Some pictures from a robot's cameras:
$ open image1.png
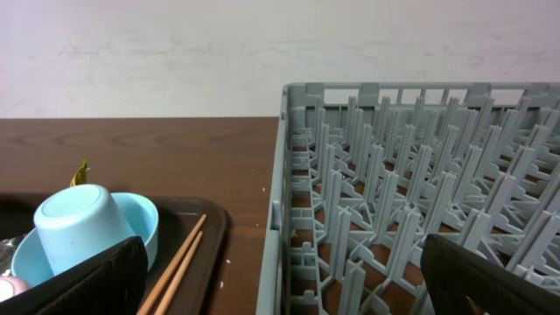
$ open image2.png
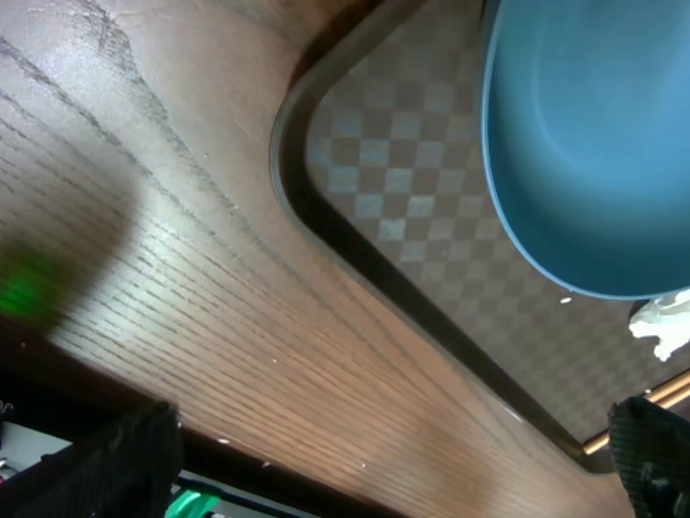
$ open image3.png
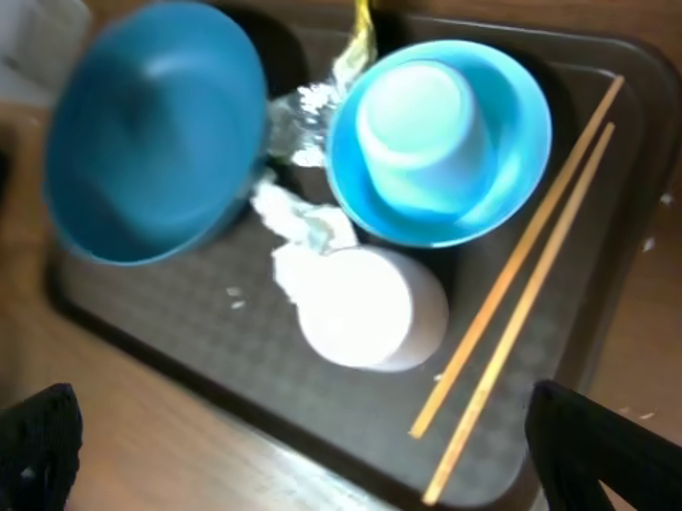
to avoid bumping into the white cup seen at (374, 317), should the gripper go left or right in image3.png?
Left

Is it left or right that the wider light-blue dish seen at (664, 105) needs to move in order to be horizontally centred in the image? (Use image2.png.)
Left

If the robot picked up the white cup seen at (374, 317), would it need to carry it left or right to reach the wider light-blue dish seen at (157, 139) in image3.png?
Left

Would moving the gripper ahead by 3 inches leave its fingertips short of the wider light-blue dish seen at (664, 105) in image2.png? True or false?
True

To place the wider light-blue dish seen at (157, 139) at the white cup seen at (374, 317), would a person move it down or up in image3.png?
Down

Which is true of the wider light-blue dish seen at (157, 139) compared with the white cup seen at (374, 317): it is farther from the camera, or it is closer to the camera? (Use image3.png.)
Farther

